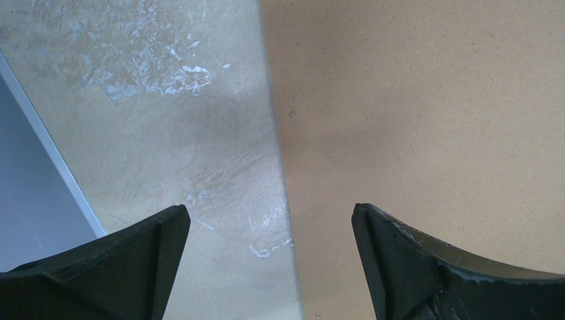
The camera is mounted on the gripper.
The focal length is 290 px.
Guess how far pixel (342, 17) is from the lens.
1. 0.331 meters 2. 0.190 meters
2. 0.190 meters
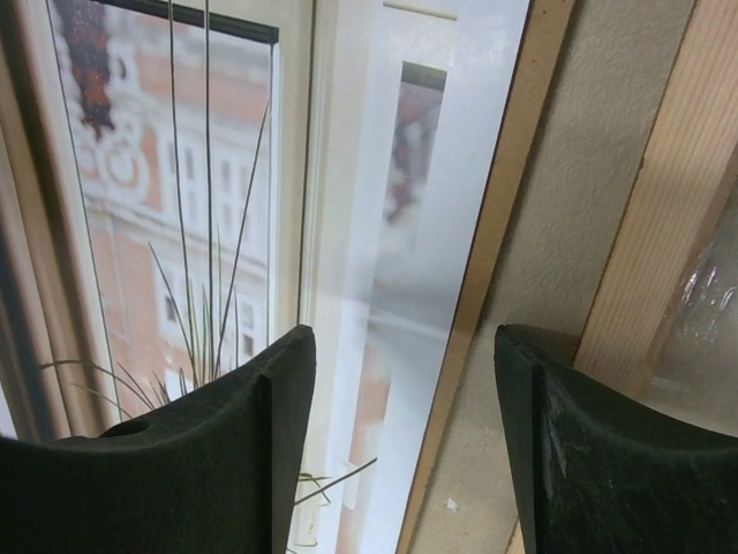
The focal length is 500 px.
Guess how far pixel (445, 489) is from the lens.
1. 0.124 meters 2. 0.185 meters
2. 0.185 meters
